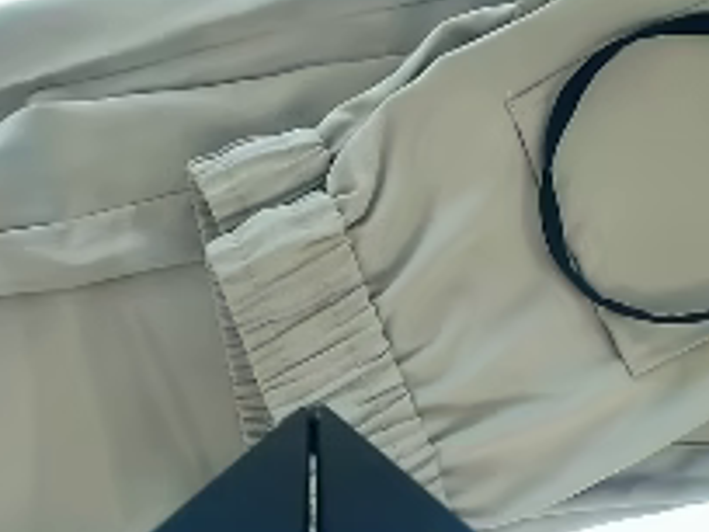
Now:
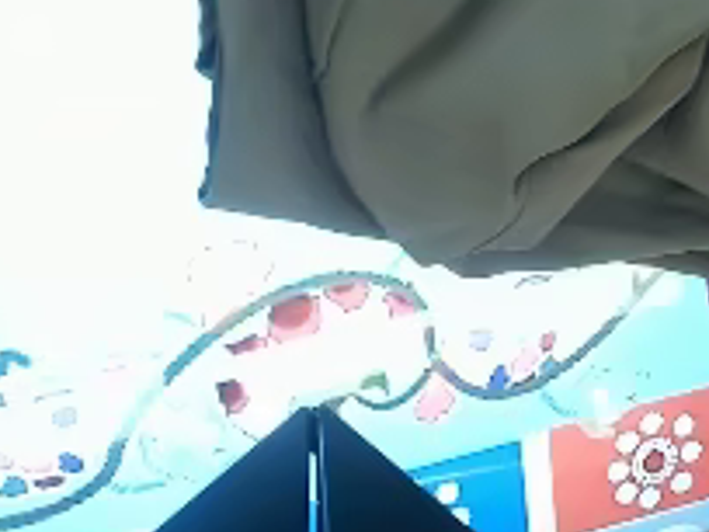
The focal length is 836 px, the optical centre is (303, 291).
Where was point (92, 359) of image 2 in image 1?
out of view
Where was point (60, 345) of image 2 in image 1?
out of view
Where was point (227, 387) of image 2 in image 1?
out of view
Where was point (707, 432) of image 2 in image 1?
out of view
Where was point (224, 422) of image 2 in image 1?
out of view
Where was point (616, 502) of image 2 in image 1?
out of view
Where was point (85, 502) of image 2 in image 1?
out of view
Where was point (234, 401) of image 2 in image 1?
out of view
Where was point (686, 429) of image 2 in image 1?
out of view
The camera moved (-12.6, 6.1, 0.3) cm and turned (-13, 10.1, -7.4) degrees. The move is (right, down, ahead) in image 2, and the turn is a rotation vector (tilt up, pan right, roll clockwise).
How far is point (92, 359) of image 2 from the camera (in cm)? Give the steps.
Same point in image 1: out of view, so can't triangulate
Depth ~ 37.1 cm
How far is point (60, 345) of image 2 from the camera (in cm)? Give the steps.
Same point in image 1: out of view, so can't triangulate
Depth ~ 36.6 cm
